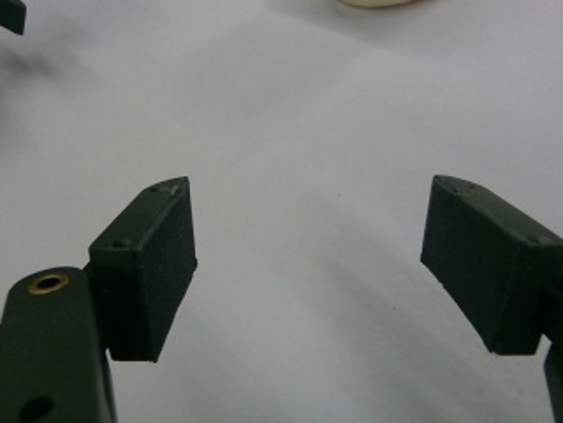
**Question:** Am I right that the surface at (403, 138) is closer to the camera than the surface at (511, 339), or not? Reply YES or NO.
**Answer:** NO

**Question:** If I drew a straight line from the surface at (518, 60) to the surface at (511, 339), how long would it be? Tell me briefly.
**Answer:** The surface at (518, 60) and the surface at (511, 339) are 17.5cm apart.

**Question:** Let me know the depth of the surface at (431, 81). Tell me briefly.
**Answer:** The distance from the camera to the surface at (431, 81) is 20.4cm.

